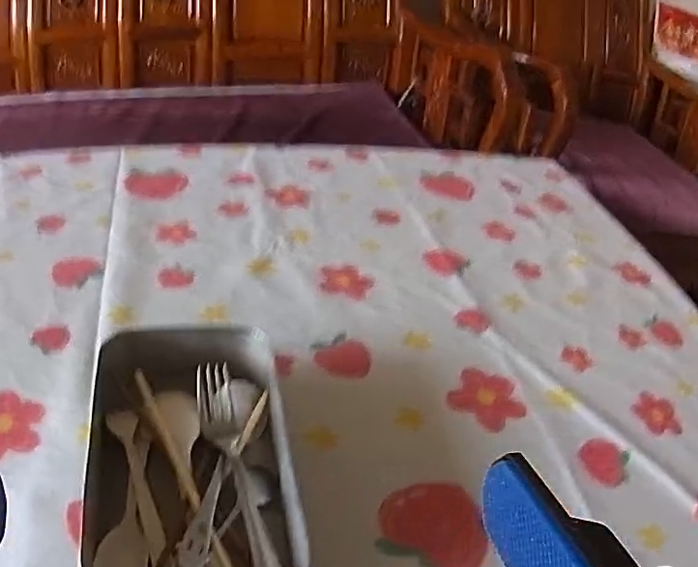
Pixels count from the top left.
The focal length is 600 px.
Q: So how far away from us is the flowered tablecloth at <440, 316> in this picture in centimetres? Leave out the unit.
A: 56.4
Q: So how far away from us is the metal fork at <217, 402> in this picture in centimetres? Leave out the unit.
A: 40.3
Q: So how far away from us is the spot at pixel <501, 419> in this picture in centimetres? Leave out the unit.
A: 46.9
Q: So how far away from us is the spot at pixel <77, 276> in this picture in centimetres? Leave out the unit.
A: 52.7
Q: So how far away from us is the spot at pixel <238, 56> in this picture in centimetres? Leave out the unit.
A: 133.4
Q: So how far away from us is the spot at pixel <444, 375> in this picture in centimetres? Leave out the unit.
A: 50.0
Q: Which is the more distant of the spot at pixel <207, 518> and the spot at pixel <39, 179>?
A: spot at pixel <39, 179>
